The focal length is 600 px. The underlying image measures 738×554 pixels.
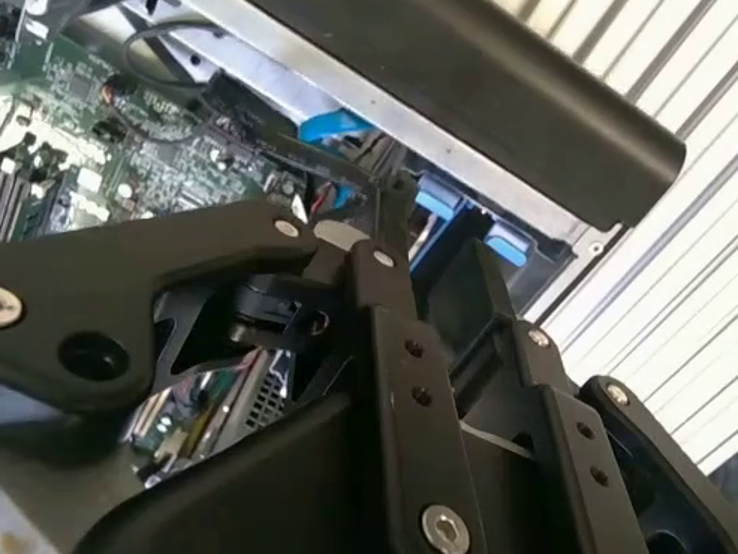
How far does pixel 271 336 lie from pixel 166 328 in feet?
0.068

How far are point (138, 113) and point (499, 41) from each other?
250mm

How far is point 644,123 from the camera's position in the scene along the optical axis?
0.599 ft

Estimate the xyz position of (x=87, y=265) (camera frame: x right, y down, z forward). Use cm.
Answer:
(-3.8, -0.2, 8.3)

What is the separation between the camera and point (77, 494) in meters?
0.069

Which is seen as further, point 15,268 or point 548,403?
point 548,403

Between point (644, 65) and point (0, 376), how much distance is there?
343mm

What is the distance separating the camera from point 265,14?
6.95 inches

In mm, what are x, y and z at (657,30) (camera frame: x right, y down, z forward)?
(157, -134, 308)

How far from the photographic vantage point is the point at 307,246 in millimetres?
119

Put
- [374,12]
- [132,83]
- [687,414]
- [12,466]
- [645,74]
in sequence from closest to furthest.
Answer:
1. [12,466]
2. [374,12]
3. [645,74]
4. [132,83]
5. [687,414]

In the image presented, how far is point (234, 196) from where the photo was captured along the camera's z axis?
37.0cm

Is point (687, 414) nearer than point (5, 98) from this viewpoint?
No

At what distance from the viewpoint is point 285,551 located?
0.066 m

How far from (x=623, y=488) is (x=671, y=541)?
20 mm

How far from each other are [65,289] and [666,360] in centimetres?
42.3

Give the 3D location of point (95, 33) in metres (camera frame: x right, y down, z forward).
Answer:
(-0.156, -0.139, 0.345)

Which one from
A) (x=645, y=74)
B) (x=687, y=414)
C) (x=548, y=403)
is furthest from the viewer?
(x=687, y=414)

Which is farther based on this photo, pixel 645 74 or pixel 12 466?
pixel 645 74

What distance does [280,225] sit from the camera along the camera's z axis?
0.118 meters

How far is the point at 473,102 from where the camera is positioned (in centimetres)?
18.0

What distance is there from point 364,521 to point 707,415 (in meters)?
0.448

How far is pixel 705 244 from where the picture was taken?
1.198 ft
